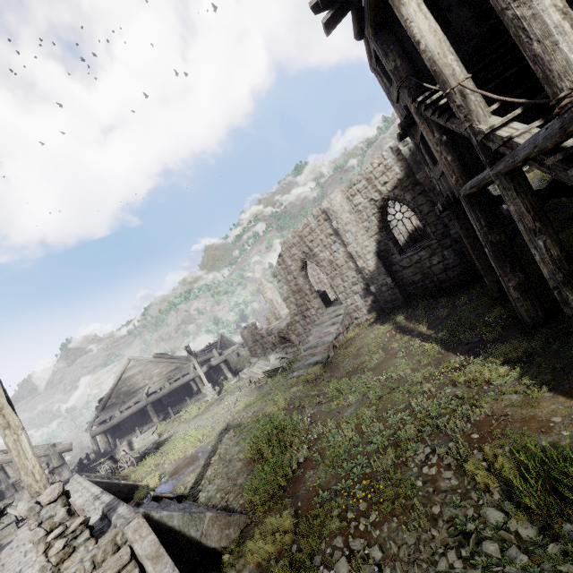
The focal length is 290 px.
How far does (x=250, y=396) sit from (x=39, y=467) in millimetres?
11550

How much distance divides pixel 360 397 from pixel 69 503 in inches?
279

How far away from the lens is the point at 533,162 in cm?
420

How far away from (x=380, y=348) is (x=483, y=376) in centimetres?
710

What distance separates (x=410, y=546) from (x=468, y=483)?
3.99ft

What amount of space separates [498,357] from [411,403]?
7.42 feet

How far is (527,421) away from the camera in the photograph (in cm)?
456

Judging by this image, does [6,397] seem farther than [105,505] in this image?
No

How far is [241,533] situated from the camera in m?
5.70

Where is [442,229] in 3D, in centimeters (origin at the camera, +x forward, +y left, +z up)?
(1353, -738, 269)

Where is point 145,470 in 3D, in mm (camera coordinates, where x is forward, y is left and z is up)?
(13312, 6552, -8549)

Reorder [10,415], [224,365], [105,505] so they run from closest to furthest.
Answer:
[10,415] → [105,505] → [224,365]

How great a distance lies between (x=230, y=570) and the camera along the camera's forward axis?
16.1 ft

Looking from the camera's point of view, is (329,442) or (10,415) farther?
(329,442)

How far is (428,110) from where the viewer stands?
694 cm

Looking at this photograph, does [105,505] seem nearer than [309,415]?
Yes

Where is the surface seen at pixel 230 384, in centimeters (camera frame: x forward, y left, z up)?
(2489, 486, -852)

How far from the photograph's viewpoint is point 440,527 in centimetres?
371

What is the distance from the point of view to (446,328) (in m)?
10.9

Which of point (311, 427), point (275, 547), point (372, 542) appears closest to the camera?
point (372, 542)

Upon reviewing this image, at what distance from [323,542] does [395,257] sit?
43.8 feet

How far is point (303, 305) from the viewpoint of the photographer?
20641 mm

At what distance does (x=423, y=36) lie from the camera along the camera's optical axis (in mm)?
5355
